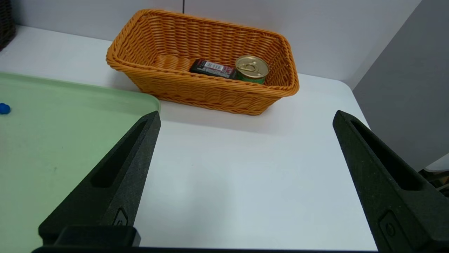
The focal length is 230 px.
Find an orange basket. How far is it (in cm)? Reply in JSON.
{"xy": [164, 39], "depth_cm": 46.0}
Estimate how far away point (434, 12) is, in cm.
49.1
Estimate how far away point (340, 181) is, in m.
0.356
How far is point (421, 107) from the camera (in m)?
0.658
